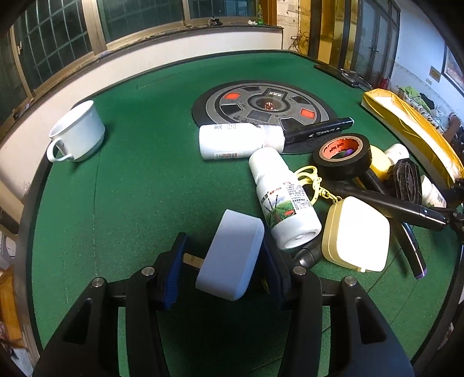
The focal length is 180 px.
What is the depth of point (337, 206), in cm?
9.9
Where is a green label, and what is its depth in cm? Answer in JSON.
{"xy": [282, 203], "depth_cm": 10.7}
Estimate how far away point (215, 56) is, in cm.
47.5
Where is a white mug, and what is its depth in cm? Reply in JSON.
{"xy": [77, 130], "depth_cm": 16.1}
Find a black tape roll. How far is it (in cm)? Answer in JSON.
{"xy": [342, 158], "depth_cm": 13.2}
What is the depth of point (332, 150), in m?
0.150
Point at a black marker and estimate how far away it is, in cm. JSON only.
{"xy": [317, 132], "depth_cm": 18.4}
